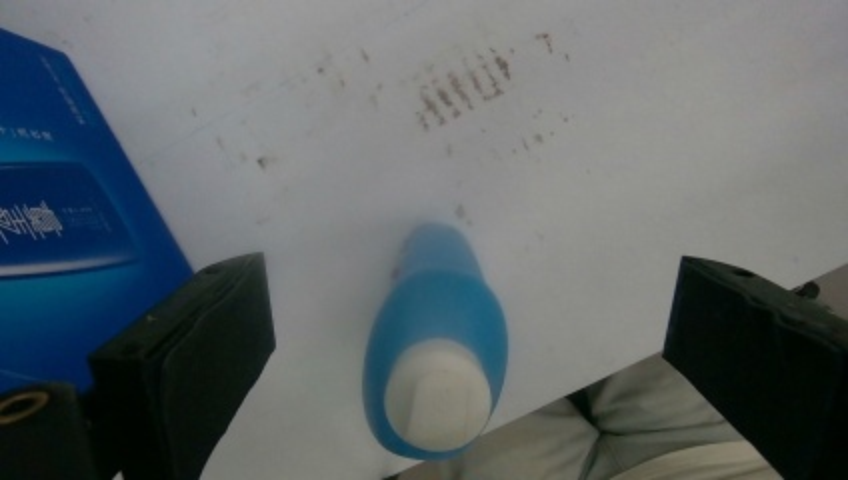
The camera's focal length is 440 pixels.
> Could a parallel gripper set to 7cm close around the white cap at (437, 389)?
Yes.
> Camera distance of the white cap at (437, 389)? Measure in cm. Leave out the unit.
12.8
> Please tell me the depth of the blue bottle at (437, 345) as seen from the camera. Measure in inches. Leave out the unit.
5.3
